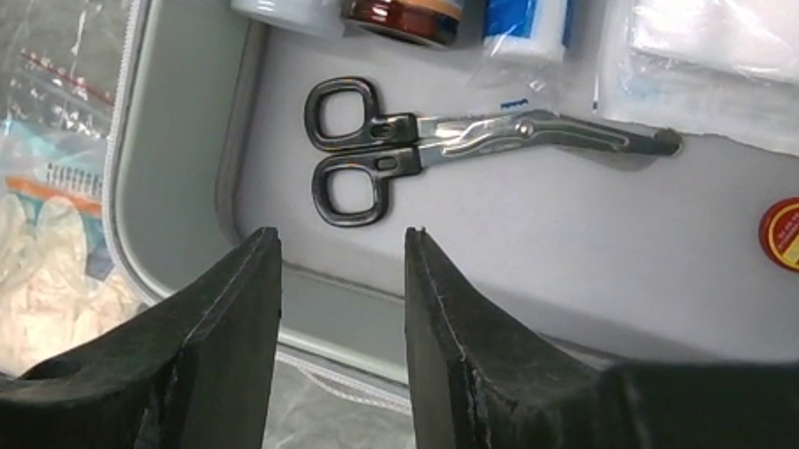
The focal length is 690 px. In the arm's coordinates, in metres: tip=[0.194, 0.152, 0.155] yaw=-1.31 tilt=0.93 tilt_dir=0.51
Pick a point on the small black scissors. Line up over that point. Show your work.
Small black scissors: pixel (393, 145)
Spot straight below the gripper: (466, 209)
Gap right in the image ~ -0.028 m
Gap up in the image ~ 0.026 m
Image right, in the arm's axes = (cos(yaw), sin(yaw)) = (cos(-1.31), sin(-1.31)) = (0.258, -0.966)
Image up, in the arm's axes = (-sin(yaw), cos(yaw)) = (0.966, 0.258)
Move = gap right * image right + gap up * image up = -0.028 * (0.258, -0.966) + 0.026 * (0.966, 0.258) = (0.018, 0.034) m
Goal = tip + move = (0.194, 0.152) + (0.018, 0.034) = (0.212, 0.186) m
Length of the move = sqrt(0.018**2 + 0.034**2) = 0.038 m
Lined up before moving (within 0.02 m)? 0.038 >= 0.02, so no
